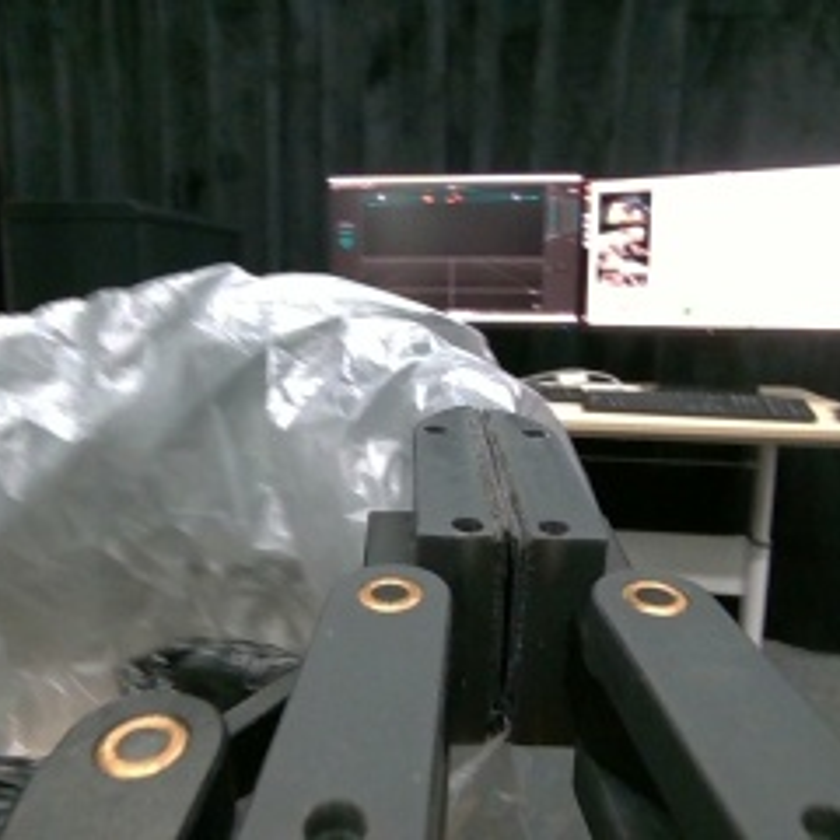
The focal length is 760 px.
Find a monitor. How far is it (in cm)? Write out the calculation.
Location: (460, 239)
Endpoints: (330, 250), (579, 250)
Size in pixels = 579 − 330 = 249 px
Actual size ≈ 60.1 cm
Depth = focal length × actual size / size in pixels = 760 × 60.1 / 249 = 183.4 cm
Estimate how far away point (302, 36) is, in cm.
207.9
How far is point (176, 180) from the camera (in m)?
2.194
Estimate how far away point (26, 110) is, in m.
2.232
